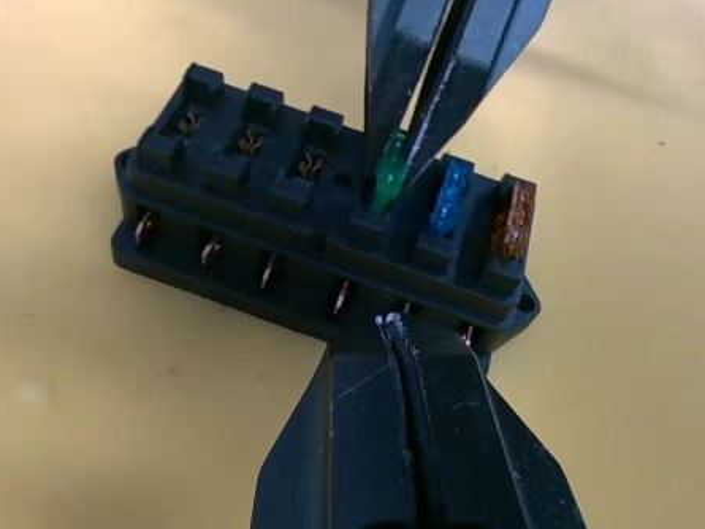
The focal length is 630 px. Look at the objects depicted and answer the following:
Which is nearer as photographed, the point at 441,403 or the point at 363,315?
the point at 441,403

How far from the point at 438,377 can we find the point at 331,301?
0.245ft

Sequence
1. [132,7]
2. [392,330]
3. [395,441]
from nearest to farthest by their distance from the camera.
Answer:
[395,441], [392,330], [132,7]

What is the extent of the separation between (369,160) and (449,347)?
68mm

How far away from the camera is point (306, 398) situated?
0.245 feet

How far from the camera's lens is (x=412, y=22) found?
0.399 ft

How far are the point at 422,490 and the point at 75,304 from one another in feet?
0.355

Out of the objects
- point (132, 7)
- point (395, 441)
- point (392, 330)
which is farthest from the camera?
point (132, 7)

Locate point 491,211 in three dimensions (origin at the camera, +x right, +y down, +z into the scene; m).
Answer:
(0.032, -0.012, 0.147)

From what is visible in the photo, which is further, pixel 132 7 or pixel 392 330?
pixel 132 7

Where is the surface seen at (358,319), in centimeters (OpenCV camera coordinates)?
(0.1, 1.3, 14.6)

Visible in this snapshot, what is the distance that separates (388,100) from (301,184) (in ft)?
0.084

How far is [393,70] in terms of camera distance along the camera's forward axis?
126mm

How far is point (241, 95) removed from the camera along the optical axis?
14.9 centimetres

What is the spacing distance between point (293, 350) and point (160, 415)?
0.034 metres

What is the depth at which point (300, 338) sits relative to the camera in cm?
14.9

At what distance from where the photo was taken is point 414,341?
0.260ft

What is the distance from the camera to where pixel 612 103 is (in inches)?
8.73

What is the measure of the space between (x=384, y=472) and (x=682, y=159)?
196 millimetres

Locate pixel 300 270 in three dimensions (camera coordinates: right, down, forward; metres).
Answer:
(-0.012, 0.001, 0.142)

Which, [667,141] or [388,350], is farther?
[667,141]

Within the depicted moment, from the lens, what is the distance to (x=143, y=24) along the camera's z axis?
19.5 cm

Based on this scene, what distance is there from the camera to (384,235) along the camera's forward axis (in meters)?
0.132
